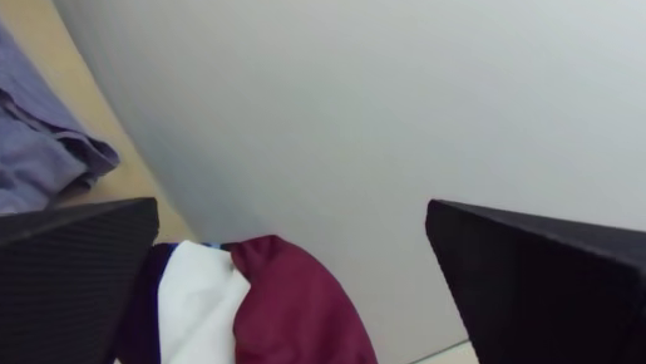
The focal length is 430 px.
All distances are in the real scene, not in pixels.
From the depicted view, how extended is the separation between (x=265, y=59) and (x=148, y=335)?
1.368 feet

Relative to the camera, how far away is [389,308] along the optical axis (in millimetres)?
744

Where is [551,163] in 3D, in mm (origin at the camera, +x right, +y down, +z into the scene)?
(359, -15, 612)

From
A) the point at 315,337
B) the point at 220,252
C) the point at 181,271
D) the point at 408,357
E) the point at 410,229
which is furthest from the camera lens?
the point at 408,357

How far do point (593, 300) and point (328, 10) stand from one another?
569 millimetres

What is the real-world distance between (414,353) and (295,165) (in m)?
0.447

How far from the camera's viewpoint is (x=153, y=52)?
605mm

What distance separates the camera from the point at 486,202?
648mm

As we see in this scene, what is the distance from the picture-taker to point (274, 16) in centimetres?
57.1

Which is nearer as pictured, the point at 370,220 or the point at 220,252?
the point at 220,252

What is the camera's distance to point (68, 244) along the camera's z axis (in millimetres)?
66

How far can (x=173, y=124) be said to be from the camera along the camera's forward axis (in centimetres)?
64.7

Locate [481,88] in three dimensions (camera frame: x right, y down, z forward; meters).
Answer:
(0.229, -0.127, 0.581)

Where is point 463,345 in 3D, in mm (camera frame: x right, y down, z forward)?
(271, 327, 768)

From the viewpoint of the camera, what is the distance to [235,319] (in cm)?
30.3

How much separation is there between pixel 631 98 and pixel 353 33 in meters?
0.467

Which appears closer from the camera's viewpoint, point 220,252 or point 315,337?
point 315,337

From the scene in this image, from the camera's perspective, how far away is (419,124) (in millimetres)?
612

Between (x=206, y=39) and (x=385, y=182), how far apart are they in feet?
1.127

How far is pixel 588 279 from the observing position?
0.055m

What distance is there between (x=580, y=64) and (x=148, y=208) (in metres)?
0.643

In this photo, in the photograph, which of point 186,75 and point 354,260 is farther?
point 354,260

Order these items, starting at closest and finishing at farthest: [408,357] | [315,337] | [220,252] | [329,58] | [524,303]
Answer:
[524,303] → [315,337] → [220,252] → [329,58] → [408,357]
